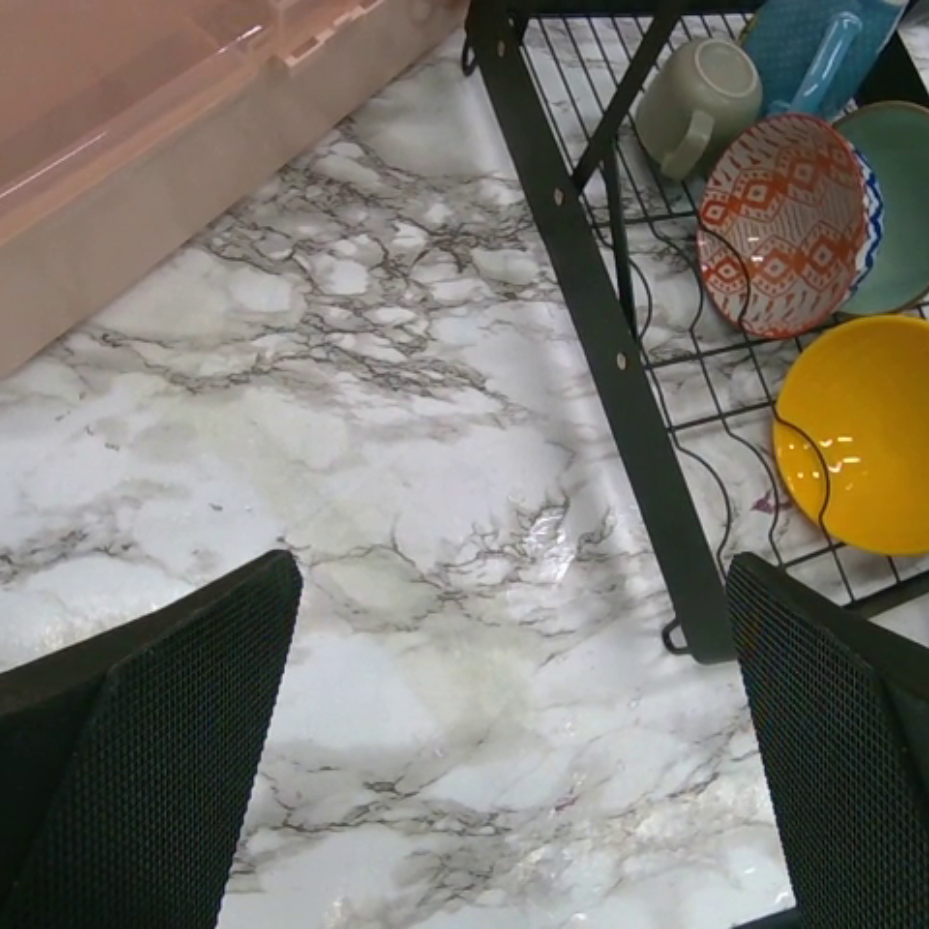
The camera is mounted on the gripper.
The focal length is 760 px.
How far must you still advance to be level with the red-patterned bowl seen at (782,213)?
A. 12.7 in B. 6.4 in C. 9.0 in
A. 12.7 in
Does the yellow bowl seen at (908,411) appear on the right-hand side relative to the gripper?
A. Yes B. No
A. Yes
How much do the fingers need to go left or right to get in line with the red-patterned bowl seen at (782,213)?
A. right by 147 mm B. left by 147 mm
A. right by 147 mm
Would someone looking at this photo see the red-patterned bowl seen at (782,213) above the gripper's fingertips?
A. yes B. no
A. yes
